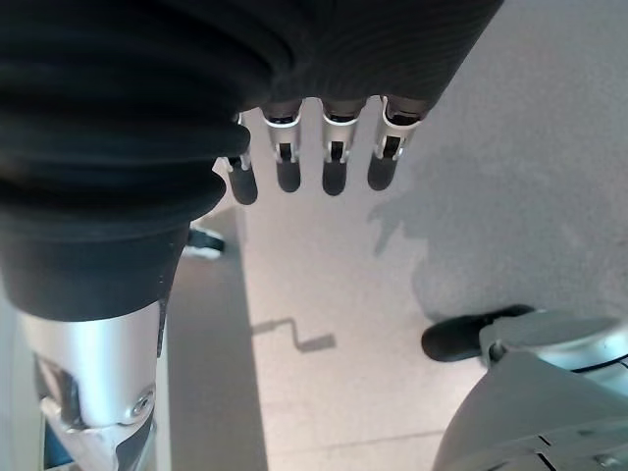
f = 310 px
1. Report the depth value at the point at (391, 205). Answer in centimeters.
61.2 cm
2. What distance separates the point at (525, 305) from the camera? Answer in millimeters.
503 mm
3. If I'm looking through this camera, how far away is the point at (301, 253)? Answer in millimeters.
672 mm
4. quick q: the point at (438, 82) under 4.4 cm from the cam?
No
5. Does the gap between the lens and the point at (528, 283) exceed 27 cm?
Yes
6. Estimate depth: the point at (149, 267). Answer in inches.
2.7 in
